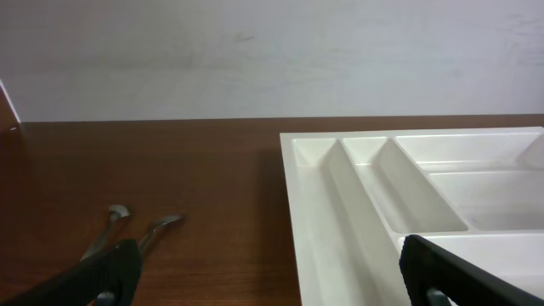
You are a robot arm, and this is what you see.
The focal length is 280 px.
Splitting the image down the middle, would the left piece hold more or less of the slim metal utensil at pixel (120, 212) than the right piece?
more
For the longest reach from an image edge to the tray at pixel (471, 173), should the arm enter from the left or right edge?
left
